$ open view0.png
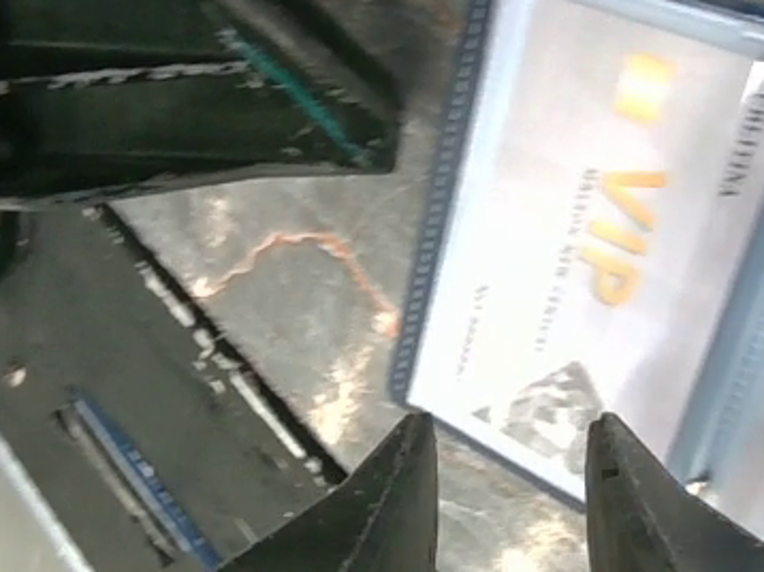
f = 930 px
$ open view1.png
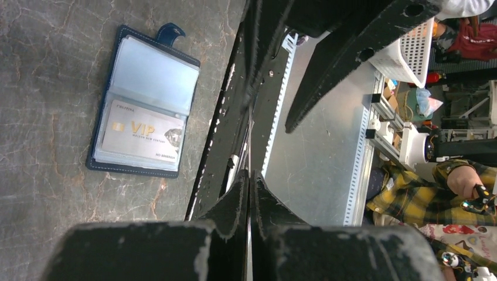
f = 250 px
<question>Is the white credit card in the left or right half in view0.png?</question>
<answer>Right.</answer>
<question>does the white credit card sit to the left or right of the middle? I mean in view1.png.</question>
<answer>Left.</answer>
